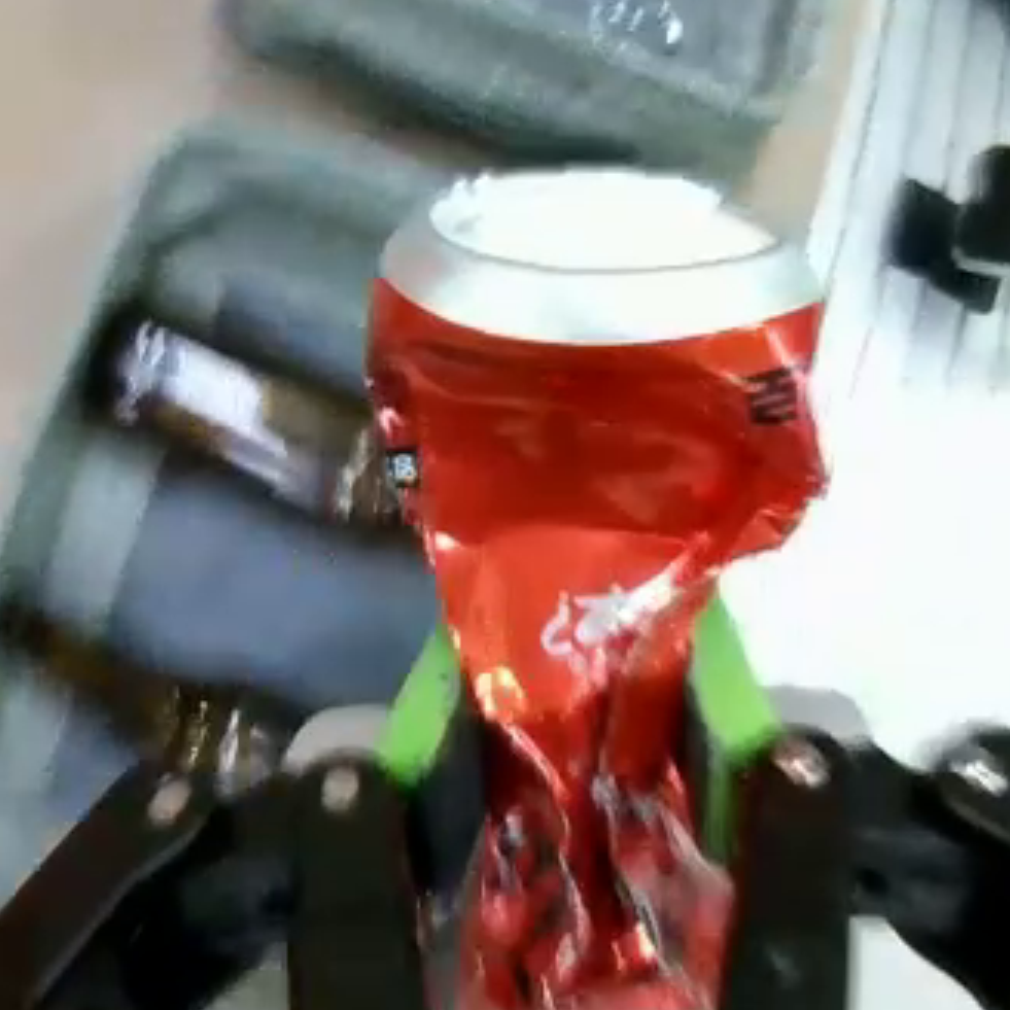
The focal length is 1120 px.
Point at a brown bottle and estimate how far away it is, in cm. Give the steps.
Pixel: (301, 443)
Endpoints: (233, 469), (272, 378)
Size in the image = sqrt((272 - 233)**2 + (469 - 378)**2) = 99 px
Real size ~ 3.5 cm
Distance from the camera = focal length * real size / size in the image = 1120 * 3.5 / 99 = 39.6 cm
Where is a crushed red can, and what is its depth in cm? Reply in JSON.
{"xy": [594, 341], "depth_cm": 11.6}
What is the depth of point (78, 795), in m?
0.39
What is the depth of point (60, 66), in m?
0.45
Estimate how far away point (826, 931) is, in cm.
7.8
